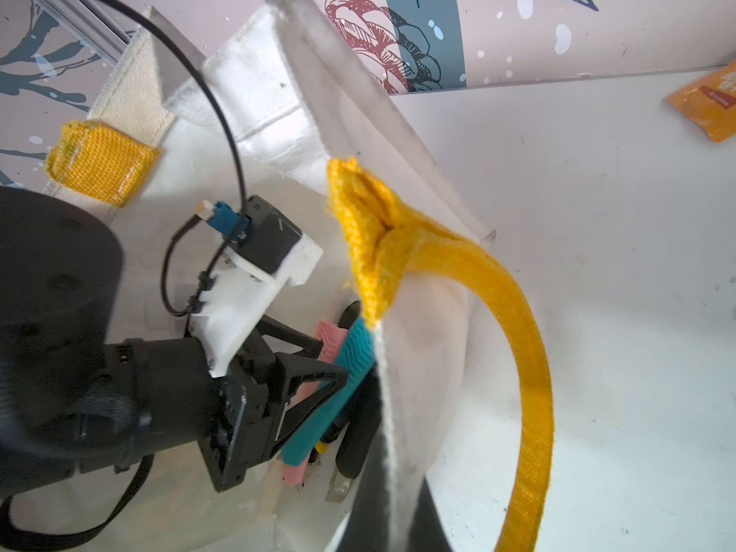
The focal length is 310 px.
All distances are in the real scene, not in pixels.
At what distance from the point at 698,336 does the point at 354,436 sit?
11.12 inches

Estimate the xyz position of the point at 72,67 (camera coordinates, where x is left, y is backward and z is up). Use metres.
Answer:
(0.515, -0.575, 0.340)

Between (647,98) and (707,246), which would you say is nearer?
(707,246)

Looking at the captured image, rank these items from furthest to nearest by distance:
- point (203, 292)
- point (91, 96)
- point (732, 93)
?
point (91, 96), point (732, 93), point (203, 292)

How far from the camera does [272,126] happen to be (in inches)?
5.88

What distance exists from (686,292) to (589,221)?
8.7 centimetres

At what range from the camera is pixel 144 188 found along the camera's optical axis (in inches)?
6.88

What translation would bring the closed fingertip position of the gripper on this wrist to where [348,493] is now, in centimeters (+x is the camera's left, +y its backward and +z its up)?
(2.4, -18.9, -13.4)

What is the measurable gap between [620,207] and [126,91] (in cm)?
36.3

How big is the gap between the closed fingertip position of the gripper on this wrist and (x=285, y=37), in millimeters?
132

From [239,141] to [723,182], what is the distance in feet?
1.218

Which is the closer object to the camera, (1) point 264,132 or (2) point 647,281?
(1) point 264,132

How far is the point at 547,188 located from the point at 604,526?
0.860ft

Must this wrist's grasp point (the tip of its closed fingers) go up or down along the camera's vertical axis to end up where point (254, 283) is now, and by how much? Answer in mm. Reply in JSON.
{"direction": "up", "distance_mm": 46}

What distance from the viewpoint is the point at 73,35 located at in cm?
56.8

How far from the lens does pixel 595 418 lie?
0.225 m

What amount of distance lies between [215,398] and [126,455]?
40mm

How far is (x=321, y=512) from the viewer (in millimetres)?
288

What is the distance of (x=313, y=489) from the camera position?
0.298 metres

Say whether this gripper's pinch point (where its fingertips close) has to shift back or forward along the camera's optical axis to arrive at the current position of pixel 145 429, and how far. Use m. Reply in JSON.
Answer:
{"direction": "forward", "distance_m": 0.060}

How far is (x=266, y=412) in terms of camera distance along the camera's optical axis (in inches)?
7.17

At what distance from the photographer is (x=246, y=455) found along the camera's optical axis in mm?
182

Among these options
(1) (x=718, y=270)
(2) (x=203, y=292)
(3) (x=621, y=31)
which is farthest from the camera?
(3) (x=621, y=31)

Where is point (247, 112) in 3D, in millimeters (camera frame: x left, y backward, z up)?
(55, -146, 71)

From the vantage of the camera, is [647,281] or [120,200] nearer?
[120,200]

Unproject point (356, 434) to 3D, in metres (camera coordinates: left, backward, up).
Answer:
(0.010, -0.281, -0.133)

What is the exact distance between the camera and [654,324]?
0.227m
